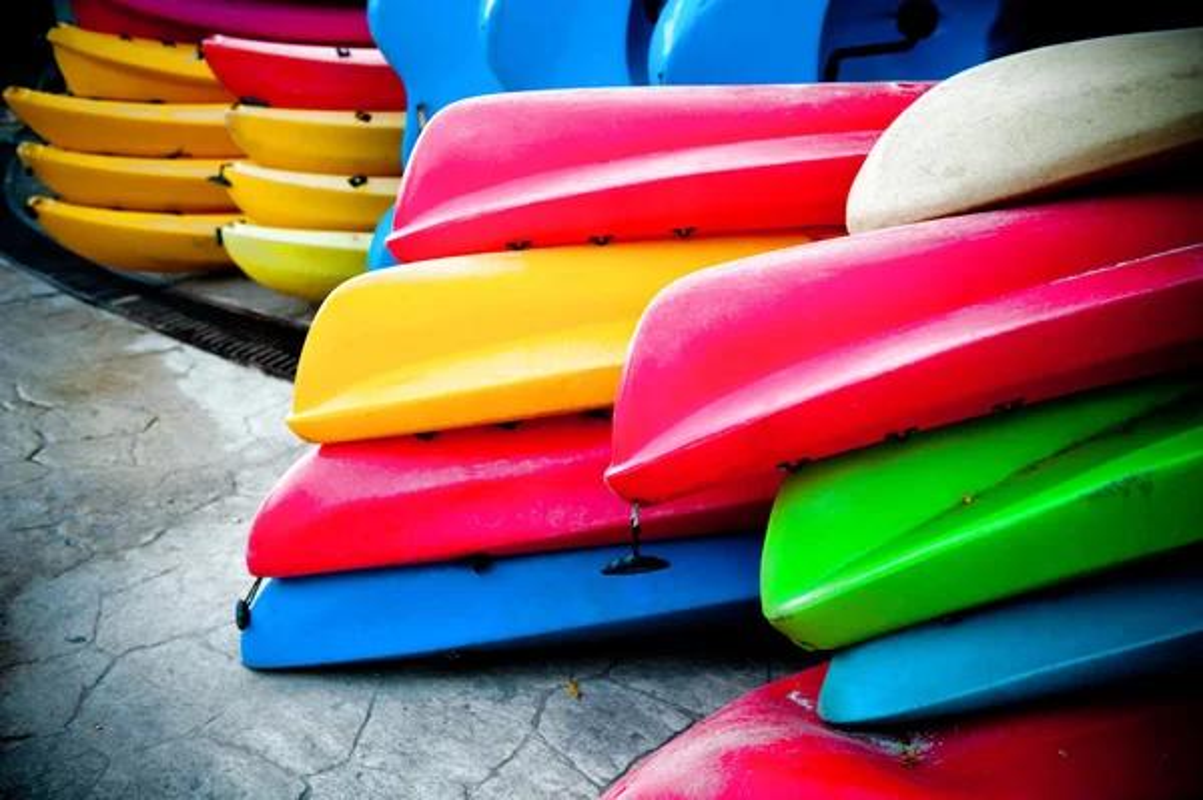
distance camera the green boat hull at column 985, row 510 Answer: It's about 9.0 ft away.
Distance from the red boat hull at column 638, row 165 to the yellow boat hull at column 488, row 337? Answer: Around 1.7 ft.
Can you estimate how far the green boat hull at column 985, row 510 is from the blue plastic boat at column 500, row 602? Answer: Around 3.7 ft.
